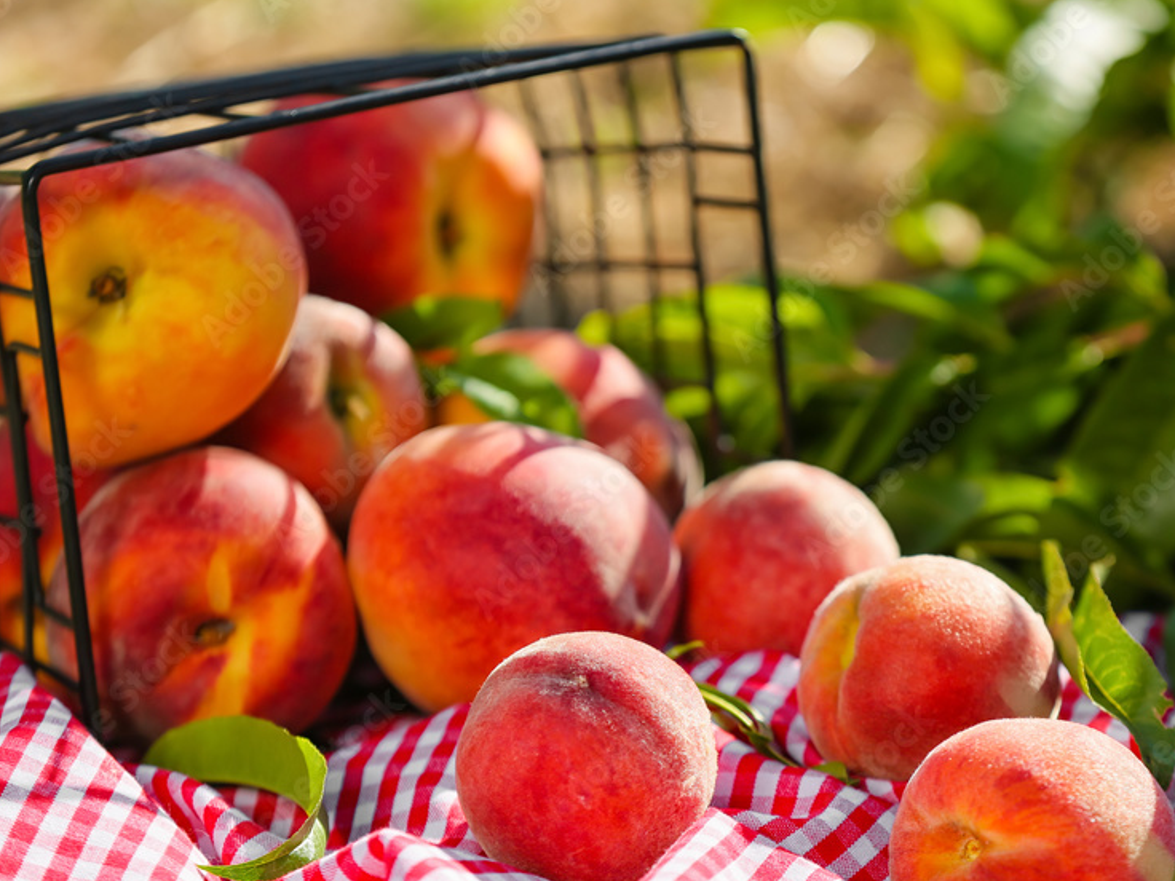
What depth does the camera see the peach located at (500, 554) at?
48.0 cm.
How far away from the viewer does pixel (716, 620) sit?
51.3 cm.
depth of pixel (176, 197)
48.0 cm.
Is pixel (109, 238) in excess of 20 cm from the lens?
Yes.
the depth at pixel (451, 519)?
48.0 cm.
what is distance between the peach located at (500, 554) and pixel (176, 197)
10.9 cm.
